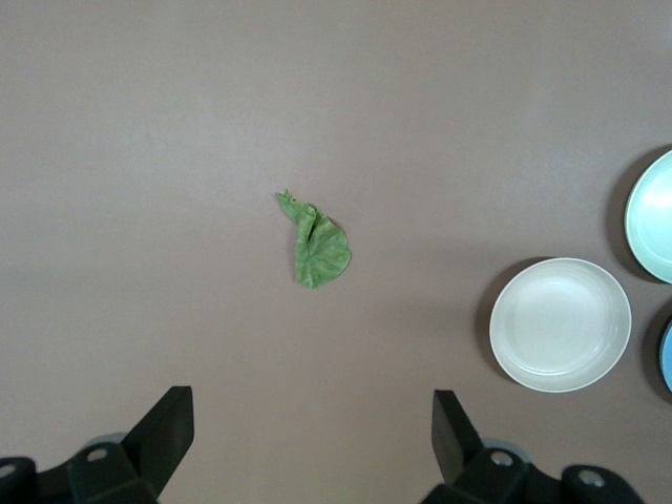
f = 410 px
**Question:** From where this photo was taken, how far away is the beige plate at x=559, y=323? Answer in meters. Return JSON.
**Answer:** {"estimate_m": 0.591}

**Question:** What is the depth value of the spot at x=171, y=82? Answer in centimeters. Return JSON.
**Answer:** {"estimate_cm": 56.7}

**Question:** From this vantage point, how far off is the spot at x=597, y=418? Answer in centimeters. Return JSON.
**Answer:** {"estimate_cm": 61.4}

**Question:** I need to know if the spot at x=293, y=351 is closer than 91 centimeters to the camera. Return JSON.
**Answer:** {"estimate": true}

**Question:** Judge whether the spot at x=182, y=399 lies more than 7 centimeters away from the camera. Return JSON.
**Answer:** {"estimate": true}

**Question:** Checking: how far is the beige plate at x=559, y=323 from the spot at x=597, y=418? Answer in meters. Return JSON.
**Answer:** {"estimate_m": 0.167}

